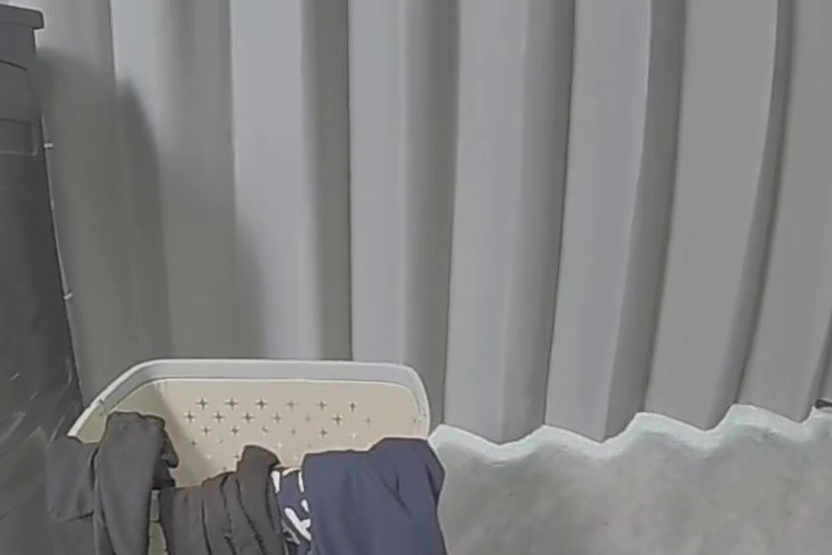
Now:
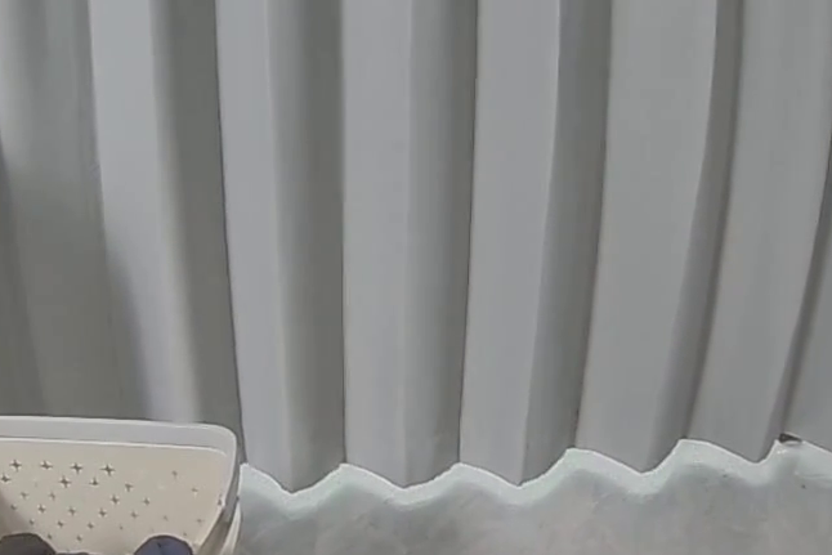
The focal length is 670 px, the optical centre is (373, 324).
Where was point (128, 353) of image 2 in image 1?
[253, 324]
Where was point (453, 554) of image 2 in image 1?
[550, 494]
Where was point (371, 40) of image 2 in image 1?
[486, 48]
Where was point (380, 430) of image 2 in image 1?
[480, 393]
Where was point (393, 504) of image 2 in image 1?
[489, 458]
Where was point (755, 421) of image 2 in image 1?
[797, 388]
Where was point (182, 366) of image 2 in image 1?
[310, 333]
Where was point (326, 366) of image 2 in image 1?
[435, 332]
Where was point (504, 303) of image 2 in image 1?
[590, 277]
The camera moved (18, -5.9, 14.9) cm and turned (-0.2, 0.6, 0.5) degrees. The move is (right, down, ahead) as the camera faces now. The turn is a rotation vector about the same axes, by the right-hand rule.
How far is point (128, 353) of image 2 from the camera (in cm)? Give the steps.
Match in image 1: (253, 324)
Lens distortion: too large to triangulate
Depth ≈ 110.8 cm
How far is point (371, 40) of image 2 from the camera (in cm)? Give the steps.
Match in image 1: (486, 48)
Lens distortion: too large to triangulate
Depth ≈ 93.1 cm
